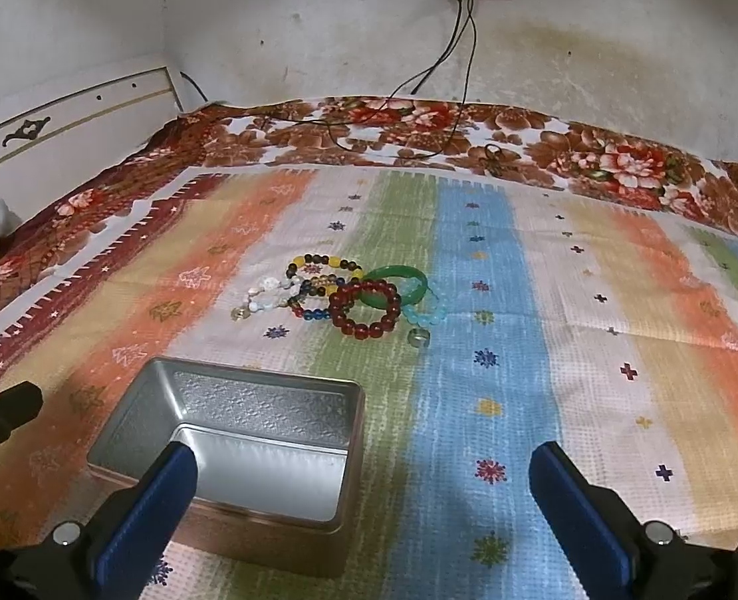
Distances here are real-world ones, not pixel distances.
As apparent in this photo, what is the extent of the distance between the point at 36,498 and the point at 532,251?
58.9cm

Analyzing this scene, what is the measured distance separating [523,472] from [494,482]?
0.080 ft

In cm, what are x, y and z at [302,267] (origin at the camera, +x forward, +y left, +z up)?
(47.0, 7.7, 3.9)

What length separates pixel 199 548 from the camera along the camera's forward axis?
0.19 m

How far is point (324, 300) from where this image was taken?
422mm

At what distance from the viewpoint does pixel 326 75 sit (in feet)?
3.52

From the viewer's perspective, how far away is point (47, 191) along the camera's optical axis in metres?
0.72

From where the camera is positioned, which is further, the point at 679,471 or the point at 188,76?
the point at 188,76

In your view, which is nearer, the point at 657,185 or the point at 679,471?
the point at 679,471

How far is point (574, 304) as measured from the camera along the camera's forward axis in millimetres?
407

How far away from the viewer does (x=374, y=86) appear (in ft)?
3.48

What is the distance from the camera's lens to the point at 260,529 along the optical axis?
0.528 feet

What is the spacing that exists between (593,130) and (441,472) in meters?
0.98

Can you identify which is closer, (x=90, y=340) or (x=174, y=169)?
(x=90, y=340)

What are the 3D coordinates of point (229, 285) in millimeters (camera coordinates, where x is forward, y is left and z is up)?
(437, 155, 18)

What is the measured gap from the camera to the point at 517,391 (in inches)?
12.20

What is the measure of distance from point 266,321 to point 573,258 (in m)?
0.39
